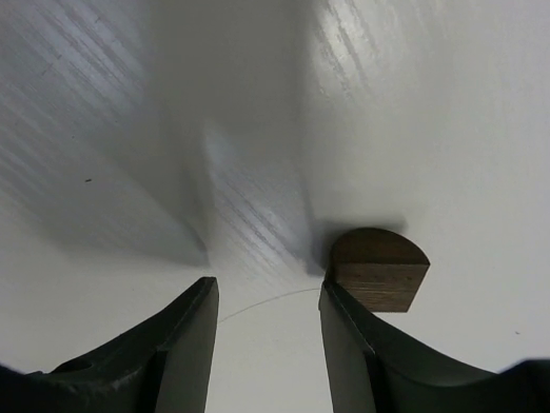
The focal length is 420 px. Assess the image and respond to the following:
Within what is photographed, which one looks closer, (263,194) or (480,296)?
(263,194)

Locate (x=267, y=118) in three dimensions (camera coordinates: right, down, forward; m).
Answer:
(-0.002, -0.024, 0.116)

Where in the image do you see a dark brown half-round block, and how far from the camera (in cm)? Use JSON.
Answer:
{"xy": [378, 269], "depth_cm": 14.0}

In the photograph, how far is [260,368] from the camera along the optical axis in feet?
0.704

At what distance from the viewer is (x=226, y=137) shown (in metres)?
0.118

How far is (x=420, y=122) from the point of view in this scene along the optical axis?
0.402 feet

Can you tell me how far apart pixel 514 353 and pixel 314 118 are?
211 mm

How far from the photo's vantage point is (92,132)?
0.368ft

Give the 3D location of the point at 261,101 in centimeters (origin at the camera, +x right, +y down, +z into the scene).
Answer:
(-0.4, -2.8, 11.2)

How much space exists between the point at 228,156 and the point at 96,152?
0.121 feet

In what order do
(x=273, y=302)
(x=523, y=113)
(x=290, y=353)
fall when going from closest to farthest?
(x=523, y=113) < (x=273, y=302) < (x=290, y=353)

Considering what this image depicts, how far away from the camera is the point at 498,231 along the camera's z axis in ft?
0.527

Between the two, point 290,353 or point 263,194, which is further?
point 290,353

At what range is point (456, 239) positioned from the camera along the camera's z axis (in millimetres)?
161

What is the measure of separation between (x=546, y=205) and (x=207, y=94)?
0.130 meters

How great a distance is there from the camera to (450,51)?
0.109m

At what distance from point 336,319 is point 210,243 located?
58 millimetres

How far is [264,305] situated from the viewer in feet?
0.577
